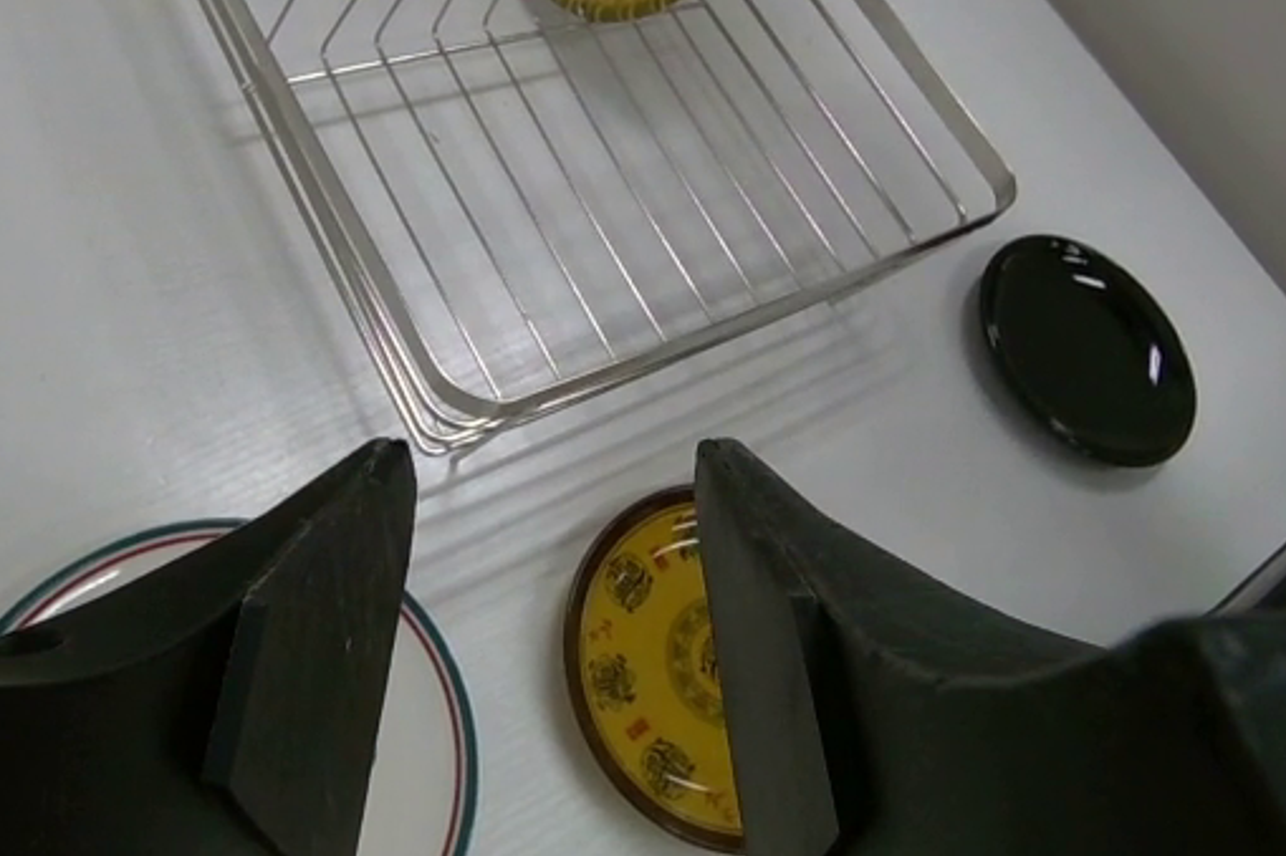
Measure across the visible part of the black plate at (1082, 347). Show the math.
Real size ≈ 14.7 cm
Opposite edges: (995, 258), (1181, 444)
Size in the image = sqrt((1181 - 995)^2 + (444 - 258)^2) = 263 px
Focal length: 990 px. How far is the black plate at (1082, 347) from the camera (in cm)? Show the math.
Distance from the camera = focal length * real size / size in the image = 990 * 14.7 / 263 = 55.3 cm
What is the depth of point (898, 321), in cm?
55.0
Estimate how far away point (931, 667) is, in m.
0.06
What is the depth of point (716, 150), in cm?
56.3
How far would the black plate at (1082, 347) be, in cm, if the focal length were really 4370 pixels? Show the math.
Distance from the camera = focal length * real size / size in the image = 4370 * 14.7 / 263 = 244.3 cm
